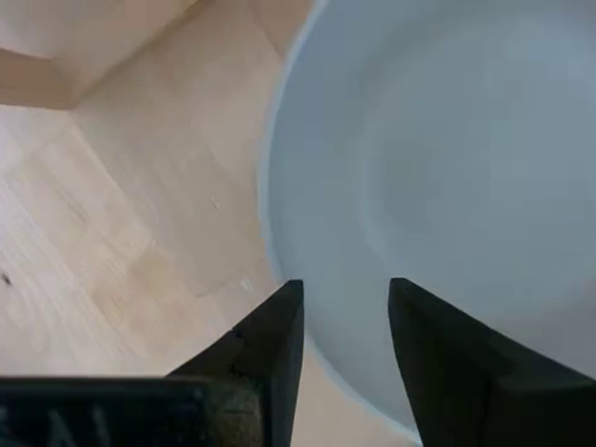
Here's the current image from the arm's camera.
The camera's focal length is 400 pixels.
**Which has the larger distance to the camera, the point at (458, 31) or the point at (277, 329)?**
the point at (458, 31)

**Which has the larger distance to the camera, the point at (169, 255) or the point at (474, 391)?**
the point at (169, 255)

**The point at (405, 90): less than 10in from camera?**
yes

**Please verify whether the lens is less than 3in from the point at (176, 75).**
no

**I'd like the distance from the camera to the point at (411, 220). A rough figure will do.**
about 7in

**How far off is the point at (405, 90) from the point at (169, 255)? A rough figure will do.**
about 5in

